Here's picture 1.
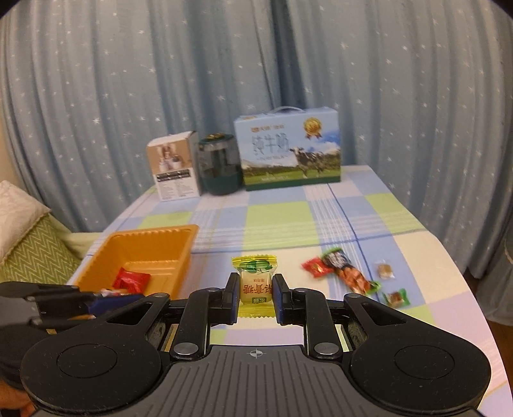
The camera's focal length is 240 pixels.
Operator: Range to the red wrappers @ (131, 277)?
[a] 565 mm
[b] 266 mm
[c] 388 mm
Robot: c
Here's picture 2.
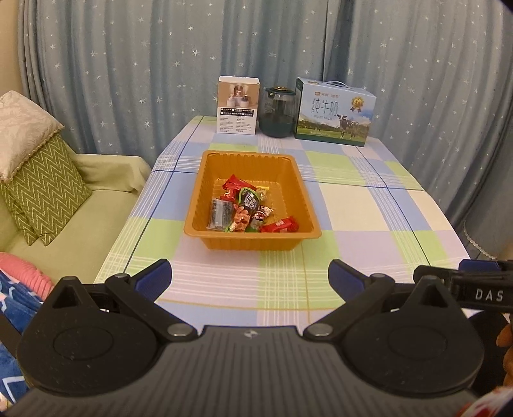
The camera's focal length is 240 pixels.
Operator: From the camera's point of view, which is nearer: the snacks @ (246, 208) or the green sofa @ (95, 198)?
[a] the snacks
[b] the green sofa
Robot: a
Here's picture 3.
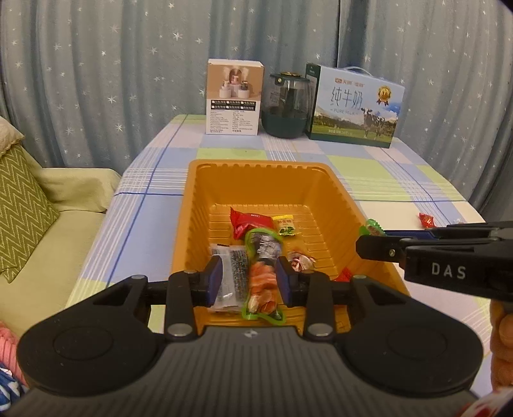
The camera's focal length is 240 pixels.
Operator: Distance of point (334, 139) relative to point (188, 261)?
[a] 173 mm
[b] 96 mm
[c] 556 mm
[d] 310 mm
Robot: c
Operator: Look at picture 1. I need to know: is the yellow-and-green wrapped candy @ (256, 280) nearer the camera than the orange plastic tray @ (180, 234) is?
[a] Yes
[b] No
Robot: a
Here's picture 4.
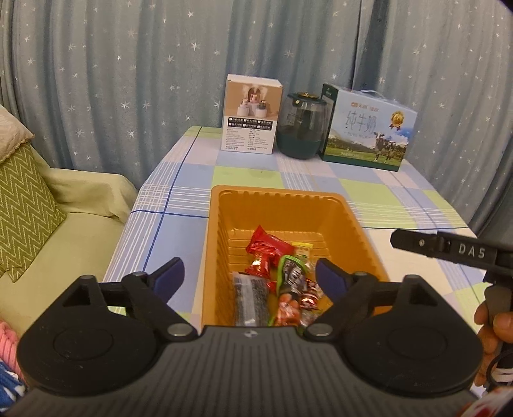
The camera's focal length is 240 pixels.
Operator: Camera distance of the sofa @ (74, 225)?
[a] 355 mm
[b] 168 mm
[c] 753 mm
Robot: c
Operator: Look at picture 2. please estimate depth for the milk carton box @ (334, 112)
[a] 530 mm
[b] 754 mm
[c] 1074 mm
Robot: b
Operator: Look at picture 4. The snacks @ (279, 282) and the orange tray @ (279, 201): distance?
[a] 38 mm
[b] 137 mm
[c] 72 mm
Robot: b
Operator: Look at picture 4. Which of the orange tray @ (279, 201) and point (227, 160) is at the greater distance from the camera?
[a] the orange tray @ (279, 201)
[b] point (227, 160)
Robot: b
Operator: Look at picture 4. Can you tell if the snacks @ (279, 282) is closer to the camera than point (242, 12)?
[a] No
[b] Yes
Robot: b
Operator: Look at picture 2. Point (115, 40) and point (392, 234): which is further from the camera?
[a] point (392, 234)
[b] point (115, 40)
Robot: b
